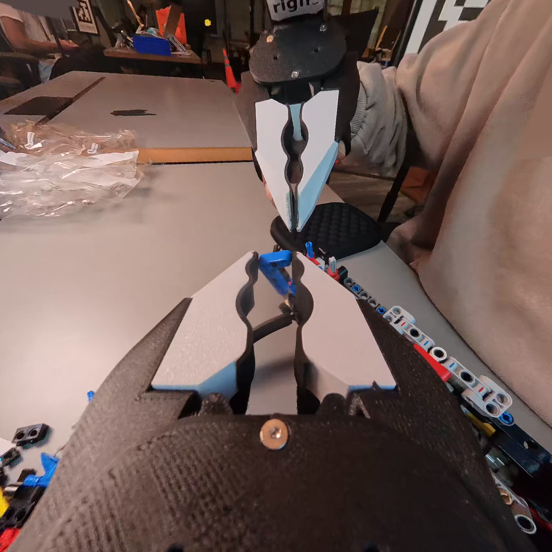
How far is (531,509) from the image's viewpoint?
0.12 m

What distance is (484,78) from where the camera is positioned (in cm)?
25.5

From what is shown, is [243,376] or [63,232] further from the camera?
[63,232]

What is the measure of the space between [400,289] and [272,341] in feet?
0.64

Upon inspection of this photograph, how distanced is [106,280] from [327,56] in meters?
0.32

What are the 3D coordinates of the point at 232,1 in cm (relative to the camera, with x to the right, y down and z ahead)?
(-82.1, -521.9, 439.5)

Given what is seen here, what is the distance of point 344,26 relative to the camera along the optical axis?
950mm

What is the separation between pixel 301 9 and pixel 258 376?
29.5 cm

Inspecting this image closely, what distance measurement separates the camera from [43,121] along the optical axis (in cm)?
58.6

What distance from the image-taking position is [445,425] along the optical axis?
0.06 metres

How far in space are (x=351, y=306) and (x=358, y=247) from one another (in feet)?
0.96

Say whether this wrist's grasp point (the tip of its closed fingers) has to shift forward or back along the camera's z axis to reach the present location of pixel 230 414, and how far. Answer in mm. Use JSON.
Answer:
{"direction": "back", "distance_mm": 97}

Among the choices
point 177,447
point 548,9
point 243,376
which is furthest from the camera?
point 548,9

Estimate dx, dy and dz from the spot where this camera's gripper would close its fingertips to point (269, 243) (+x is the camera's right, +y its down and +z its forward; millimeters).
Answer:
(-10, -38, 216)

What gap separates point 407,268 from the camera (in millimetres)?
351

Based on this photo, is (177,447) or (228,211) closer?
(177,447)

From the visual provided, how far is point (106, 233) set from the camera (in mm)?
353

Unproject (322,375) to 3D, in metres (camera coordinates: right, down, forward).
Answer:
(0.013, 0.029, 0.067)

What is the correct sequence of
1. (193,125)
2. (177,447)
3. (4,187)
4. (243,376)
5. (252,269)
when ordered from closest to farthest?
(177,447) → (243,376) → (252,269) → (4,187) → (193,125)

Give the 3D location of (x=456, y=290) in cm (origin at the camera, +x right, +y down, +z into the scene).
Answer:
(20.9, 1.7, 26.8)

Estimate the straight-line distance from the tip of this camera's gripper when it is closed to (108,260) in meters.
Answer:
0.28

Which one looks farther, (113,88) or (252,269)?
(113,88)

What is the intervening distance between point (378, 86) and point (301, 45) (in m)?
0.16

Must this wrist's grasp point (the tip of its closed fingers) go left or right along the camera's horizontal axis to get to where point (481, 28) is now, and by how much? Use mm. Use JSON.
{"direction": "right", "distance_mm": 233}

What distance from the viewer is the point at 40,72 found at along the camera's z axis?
77.26 inches

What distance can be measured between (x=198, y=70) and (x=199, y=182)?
255.0 cm

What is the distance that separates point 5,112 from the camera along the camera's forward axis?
2.016 feet
